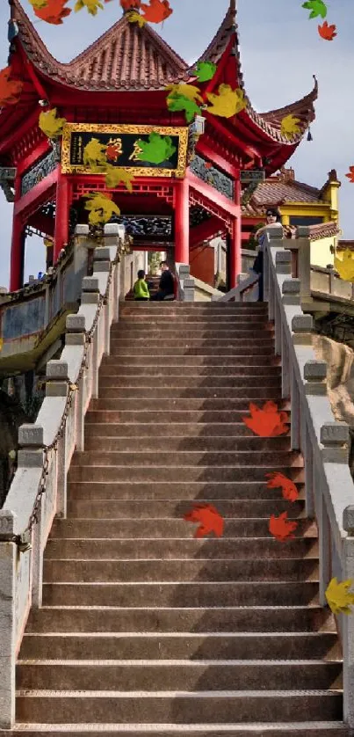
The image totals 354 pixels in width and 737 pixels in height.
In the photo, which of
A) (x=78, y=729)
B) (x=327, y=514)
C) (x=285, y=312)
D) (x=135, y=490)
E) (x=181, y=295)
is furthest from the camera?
(x=181, y=295)

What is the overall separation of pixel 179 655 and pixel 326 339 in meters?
8.84

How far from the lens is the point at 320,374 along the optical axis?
880cm

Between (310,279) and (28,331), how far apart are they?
4241mm

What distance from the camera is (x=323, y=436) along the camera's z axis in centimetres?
770

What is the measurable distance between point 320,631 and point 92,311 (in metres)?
4.68

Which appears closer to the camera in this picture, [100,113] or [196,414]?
[196,414]

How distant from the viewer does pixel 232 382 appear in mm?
11094

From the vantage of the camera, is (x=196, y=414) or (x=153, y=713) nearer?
(x=153, y=713)

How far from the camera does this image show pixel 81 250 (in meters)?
13.6

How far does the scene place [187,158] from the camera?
18.8 metres

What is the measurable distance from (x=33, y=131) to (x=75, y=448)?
464 inches

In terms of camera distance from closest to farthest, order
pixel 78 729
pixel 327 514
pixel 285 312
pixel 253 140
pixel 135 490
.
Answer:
pixel 78 729 < pixel 327 514 < pixel 135 490 < pixel 285 312 < pixel 253 140

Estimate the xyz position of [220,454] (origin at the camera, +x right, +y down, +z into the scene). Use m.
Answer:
(0.39, 0.79, 9.55)

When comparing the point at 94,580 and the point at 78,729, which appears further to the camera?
the point at 94,580

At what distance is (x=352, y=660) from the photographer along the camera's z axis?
21.4 feet

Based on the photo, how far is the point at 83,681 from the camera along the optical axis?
22.5ft

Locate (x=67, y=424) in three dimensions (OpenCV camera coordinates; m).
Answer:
(-0.94, 0.48, 8.90)

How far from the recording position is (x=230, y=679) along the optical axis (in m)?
6.88

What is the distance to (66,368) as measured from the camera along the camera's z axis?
913 cm

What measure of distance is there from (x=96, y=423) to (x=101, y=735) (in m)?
4.29

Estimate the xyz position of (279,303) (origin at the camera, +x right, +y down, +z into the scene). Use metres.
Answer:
(1.13, -0.71, 11.40)

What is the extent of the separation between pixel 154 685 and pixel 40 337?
8606 millimetres
